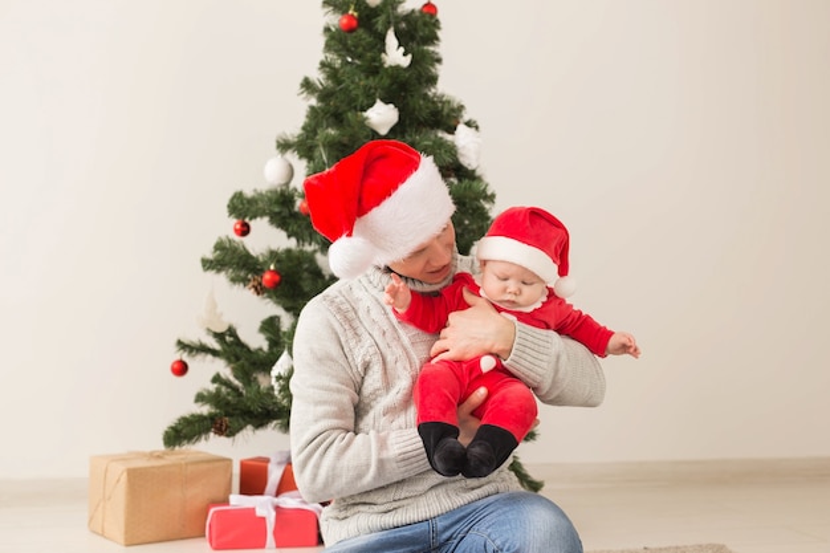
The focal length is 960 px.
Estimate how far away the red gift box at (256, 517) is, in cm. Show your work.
Edges: (205, 523), (319, 519)
Actual size ≈ 31.3 cm
Apparent size = √((319 - 205)² + (523 - 519)²) = 114 px
Depth = focal length · actual size / apparent size = 960 · 31.3 / 114 = 263.6 cm
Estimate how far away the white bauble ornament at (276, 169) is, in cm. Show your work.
Edges: (279, 155), (279, 187)
Actual size ≈ 9.1 cm
Apparent size = 187 - 155 = 32 px
Depth = focal length · actual size / apparent size = 960 · 9.1 / 32 = 273.0 cm
